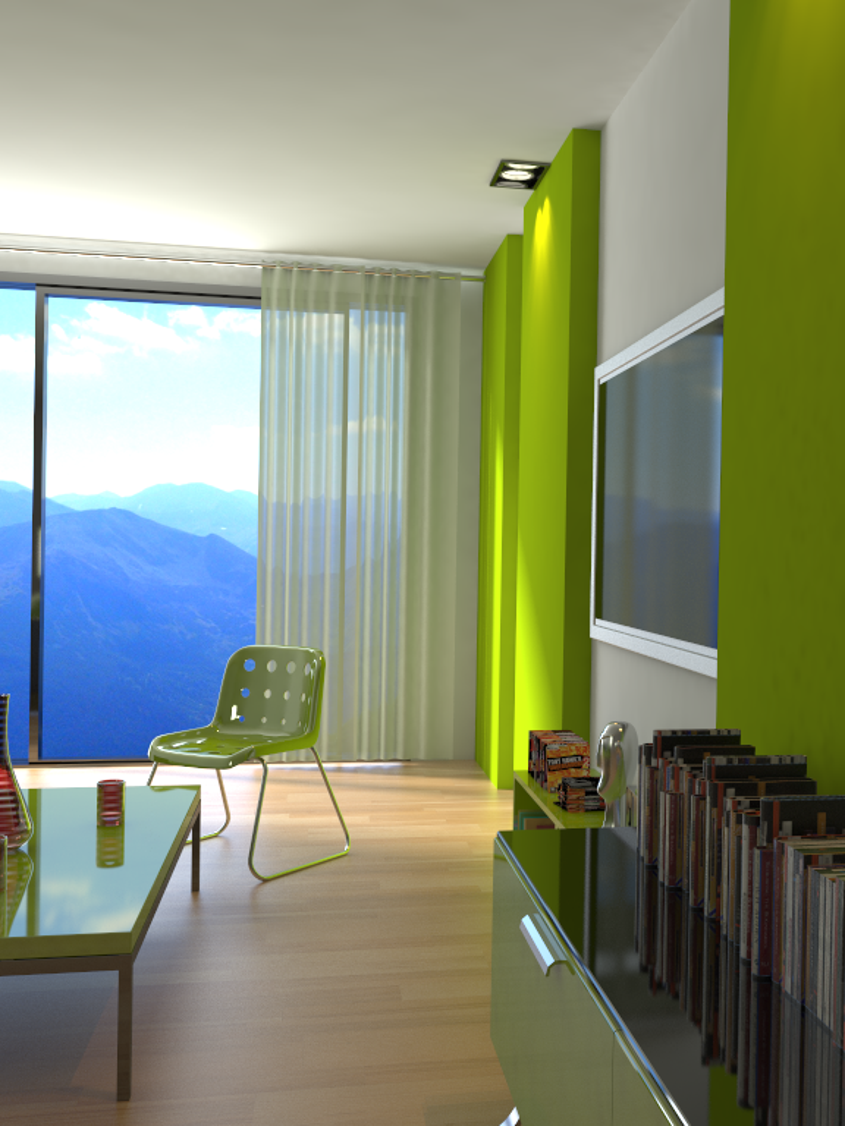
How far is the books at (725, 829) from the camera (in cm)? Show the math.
Opposite edges: (737, 764), (737, 924)
Physical size ≈ 24.7 cm
Size in the image = 924 − 764 = 160 px
Focal length ≈ 1300 px
Distance from the camera = focal length × physical size / size in the image = 1300 × 24.7 / 160 = 200.7 cm
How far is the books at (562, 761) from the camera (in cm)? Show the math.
Opposite edges: (554, 729), (554, 793)
Physical size ≈ 20.7 cm
Size in the image = 793 − 729 = 64 px
Distance from the camera = focal length × physical size / size in the image = 1300 × 20.7 / 64 = 420.5 cm
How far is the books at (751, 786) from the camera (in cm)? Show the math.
Opposite edges: (718, 755), (718, 919)
Physical size ≈ 25.8 cm
Size in the image = 919 − 755 = 164 px
Distance from the camera = focal length × physical size / size in the image = 1300 × 25.8 / 164 = 204.5 cm
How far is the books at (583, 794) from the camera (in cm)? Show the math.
Opposite edges: (556, 802), (604, 802)
Physical size ≈ 14.4 cm
Size in the image = 604 − 556 = 48 px
Distance from the camera = focal length × physical size / size in the image = 1300 × 14.4 / 48 = 390.0 cm
